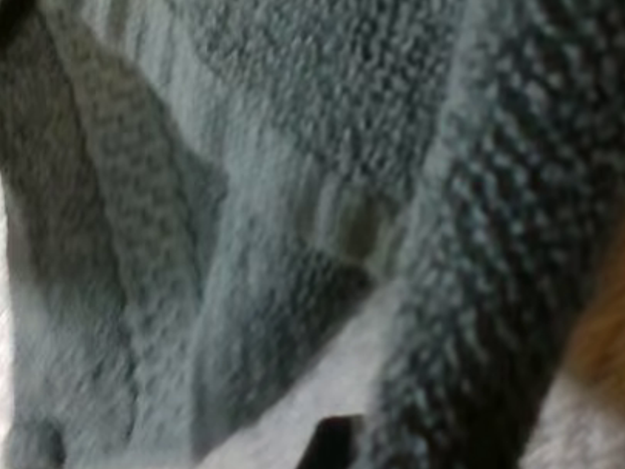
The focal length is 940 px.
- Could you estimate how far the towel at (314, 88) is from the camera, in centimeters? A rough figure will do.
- I'd estimate 12 centimeters.
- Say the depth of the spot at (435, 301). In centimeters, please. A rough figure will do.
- It's 8 centimeters away.
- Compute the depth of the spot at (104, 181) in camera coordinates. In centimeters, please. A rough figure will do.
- Somewhere near 18 centimeters.
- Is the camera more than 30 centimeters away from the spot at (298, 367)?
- Nope
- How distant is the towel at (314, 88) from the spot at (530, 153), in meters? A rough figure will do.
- Around 0.04 meters, point to point.
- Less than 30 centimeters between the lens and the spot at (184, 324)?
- Yep
